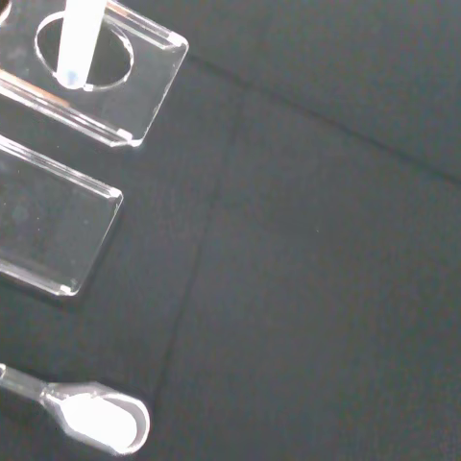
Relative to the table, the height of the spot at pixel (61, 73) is 0.19 m.
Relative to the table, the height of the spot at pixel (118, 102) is 0.19 m.
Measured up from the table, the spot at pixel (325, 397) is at 0.00 m.
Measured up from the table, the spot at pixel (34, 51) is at 0.19 m.
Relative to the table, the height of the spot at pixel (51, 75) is 0.18 m.
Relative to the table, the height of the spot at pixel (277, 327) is 0.00 m.
